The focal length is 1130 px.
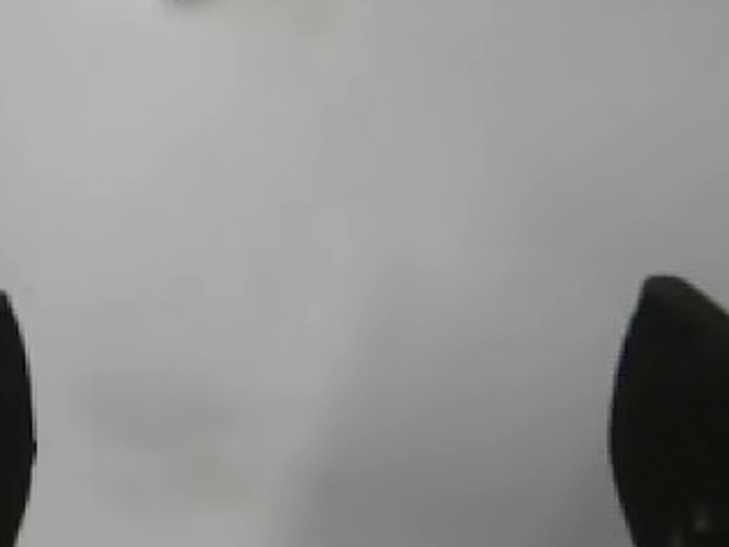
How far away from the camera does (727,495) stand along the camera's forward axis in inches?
3.82

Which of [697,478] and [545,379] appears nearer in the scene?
[697,478]

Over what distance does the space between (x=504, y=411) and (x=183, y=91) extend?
110mm

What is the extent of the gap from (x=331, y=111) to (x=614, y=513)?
118mm

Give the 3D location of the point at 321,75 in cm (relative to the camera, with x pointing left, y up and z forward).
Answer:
(1.0, 4.9, 27.4)

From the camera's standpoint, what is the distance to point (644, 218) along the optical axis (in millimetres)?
277

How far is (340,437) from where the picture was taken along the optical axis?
11.04 inches

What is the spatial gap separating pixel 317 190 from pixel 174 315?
46mm

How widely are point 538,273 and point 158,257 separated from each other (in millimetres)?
93

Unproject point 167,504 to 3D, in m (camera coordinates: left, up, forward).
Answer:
(0.048, -0.055, 0.281)

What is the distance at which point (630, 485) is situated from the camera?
0.12 meters

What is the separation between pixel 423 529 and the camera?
28.2 centimetres

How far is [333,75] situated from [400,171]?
0.03 meters

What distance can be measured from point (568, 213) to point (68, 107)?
125mm

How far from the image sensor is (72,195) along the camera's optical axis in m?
0.28

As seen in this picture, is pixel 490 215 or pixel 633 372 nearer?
pixel 633 372

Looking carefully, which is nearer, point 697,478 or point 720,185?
point 697,478

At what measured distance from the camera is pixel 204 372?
0.28 m

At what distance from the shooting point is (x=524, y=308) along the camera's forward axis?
0.28m

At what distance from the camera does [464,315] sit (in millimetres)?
278

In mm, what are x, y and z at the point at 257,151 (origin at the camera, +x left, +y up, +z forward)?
(26, 30, 275)
